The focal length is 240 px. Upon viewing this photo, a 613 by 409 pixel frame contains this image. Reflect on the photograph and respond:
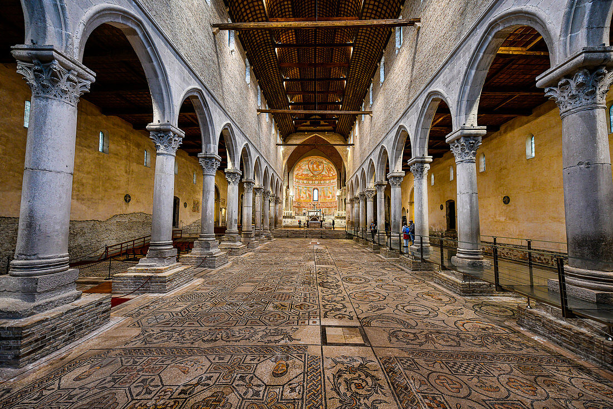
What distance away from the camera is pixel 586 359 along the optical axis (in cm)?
294

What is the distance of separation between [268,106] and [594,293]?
868 inches

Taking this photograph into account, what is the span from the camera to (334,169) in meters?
44.8

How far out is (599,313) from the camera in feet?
9.93

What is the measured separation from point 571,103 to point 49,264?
830 centimetres

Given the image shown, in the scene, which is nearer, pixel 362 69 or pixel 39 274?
pixel 39 274

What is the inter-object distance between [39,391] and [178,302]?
2.71 metres

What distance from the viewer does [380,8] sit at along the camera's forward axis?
1288 centimetres

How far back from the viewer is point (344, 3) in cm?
1418

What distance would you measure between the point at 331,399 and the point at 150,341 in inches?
107

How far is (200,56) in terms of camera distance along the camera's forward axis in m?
8.70

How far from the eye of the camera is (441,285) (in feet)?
20.9

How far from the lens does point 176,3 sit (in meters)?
7.22

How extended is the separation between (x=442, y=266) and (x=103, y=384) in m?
7.43

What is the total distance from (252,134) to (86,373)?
48.5 ft

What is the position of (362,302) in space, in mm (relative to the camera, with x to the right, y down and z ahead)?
(1175, 2058, 5027)

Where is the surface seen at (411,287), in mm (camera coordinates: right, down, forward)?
(2743, 2154, 6258)

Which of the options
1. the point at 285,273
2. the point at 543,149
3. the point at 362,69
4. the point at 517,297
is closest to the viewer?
the point at 517,297

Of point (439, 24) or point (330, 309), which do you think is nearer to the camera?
point (330, 309)

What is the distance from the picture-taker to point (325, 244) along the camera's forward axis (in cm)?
1647

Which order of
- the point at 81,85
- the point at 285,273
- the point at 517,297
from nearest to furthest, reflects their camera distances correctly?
the point at 81,85 < the point at 517,297 < the point at 285,273

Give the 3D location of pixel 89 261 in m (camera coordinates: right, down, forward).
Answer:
(-9.66, 2.54, 10.69)

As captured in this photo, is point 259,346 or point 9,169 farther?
point 9,169
